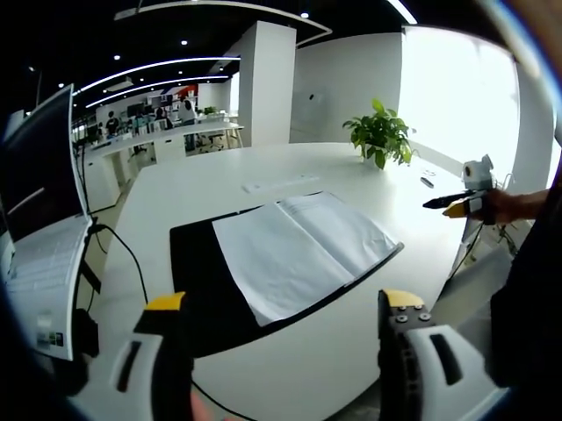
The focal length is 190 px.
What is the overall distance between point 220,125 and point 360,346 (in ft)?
9.371

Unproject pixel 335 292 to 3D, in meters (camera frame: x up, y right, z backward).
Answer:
(-0.141, 0.088, -0.287)

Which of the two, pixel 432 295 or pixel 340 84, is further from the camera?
pixel 340 84

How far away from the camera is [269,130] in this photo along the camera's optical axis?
9.468ft

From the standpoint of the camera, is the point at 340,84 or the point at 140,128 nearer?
the point at 340,84

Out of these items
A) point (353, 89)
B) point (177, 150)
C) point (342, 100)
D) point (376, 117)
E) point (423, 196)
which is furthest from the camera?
point (342, 100)

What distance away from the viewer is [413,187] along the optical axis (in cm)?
74.1

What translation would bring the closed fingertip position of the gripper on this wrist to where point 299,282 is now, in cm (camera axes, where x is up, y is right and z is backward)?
(-6.5, 2.3, -18.3)

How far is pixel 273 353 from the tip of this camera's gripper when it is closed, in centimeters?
15.7

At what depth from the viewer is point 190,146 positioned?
152.94 inches

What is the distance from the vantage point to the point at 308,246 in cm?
37.1

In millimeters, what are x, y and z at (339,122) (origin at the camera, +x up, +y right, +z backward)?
(1514, 960, -2832)

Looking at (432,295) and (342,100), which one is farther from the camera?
(342,100)

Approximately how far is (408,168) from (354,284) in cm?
112.6

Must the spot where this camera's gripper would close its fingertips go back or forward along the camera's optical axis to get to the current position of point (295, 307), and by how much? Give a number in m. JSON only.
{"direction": "forward", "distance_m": 0.144}

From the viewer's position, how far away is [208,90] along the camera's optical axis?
5.427 meters

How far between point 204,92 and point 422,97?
22.160 feet

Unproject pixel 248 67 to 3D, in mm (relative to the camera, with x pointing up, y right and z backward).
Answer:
(2261, -548, -2265)

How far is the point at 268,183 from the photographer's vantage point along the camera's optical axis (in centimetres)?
65.0

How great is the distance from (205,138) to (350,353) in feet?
15.407

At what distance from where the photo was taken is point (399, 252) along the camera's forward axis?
0.371 metres

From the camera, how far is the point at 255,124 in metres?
2.717

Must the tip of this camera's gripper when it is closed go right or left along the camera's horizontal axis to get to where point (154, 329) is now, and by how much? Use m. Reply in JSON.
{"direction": "left", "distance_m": 0.061}

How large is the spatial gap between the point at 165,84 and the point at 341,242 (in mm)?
7382

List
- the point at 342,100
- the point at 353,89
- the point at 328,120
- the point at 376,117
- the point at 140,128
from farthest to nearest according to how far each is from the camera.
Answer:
the point at 140,128
the point at 328,120
the point at 342,100
the point at 353,89
the point at 376,117

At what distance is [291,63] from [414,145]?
2.295 meters

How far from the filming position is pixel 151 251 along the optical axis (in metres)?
0.331
